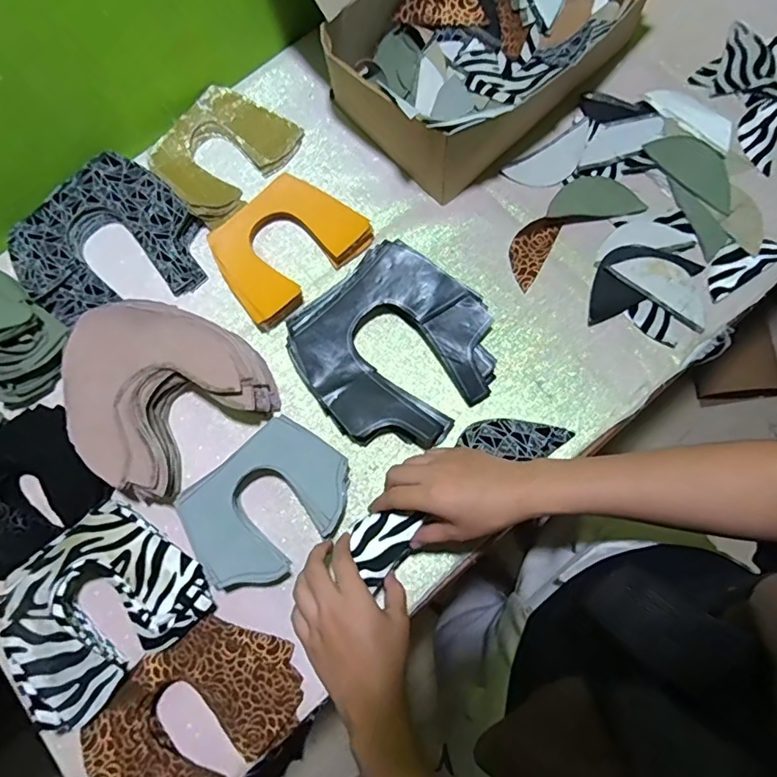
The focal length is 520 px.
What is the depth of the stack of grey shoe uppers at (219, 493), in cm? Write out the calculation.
Edge pixels: (204, 575), (345, 457)
True size ~ 17.8 cm
Apparent size = sqrt((345 - 204)**2 + (575 - 457)**2) = 184 px
Depth = focal length * true size / apparent size = 520 * 17.8 / 184 = 50.3 cm
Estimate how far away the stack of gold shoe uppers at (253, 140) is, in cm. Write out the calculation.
Edge pixels: (195, 216), (290, 120)
True size ~ 15.9 cm
Apparent size = sqrt((290 - 195)**2 + (216 - 120)**2) = 135 px
Depth = focal length * true size / apparent size = 520 * 15.9 / 135 = 61.2 cm
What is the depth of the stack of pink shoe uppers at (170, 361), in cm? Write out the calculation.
Edge pixels: (64, 401), (280, 401)
True size ~ 22.0 cm
Apparent size = 280 - 64 = 216 px
Depth = focal length * true size / apparent size = 520 * 22.0 / 216 = 53.0 cm
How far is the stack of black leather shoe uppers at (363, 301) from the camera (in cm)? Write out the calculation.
Edge pixels: (328, 415), (472, 290)
True size ~ 19.6 cm
Apparent size = sqrt((472 - 328)**2 + (415 - 290)**2) = 191 px
Depth = focal length * true size / apparent size = 520 * 19.6 / 191 = 53.4 cm
